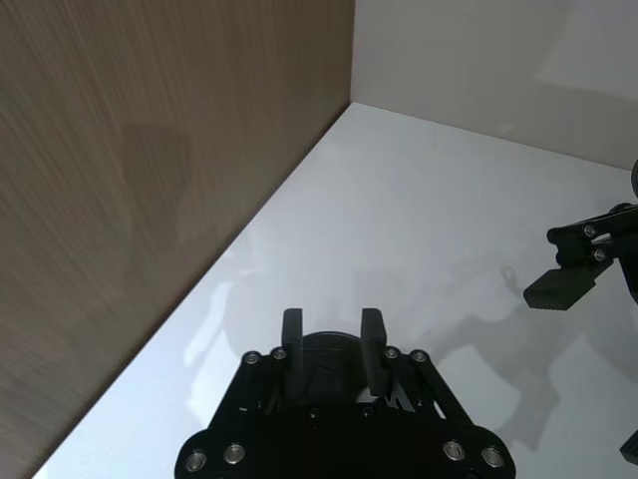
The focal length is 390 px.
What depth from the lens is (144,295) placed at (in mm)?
357

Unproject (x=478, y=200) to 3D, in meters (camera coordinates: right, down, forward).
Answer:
(0.213, -0.055, 0.521)

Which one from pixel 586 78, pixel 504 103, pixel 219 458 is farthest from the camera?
pixel 504 103

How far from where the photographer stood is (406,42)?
1.857ft

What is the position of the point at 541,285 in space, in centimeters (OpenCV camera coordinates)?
(9.5, 1.9, 16.5)

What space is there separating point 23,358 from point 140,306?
0.104 metres

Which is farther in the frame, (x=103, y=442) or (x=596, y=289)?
(x=596, y=289)

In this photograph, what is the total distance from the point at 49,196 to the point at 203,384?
20.3cm

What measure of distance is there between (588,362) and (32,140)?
1.559 feet

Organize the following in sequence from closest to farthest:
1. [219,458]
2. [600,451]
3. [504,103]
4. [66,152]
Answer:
[219,458] → [66,152] → [600,451] → [504,103]

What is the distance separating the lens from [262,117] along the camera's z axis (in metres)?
0.439

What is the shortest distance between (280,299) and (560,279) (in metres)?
0.289

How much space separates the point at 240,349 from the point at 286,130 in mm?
283

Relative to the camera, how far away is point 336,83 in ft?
1.978

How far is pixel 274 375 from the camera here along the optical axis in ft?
0.483

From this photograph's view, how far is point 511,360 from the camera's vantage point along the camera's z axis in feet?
1.208

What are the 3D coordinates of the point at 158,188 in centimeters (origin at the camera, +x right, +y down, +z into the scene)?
(-13.3, -4.4, 32.5)

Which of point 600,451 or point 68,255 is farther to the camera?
point 600,451

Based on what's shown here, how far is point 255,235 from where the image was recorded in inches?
18.53

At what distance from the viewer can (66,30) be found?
0.701 ft

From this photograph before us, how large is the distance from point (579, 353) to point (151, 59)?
449mm

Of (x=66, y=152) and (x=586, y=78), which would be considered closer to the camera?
(x=66, y=152)

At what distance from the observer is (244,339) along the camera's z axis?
379 mm
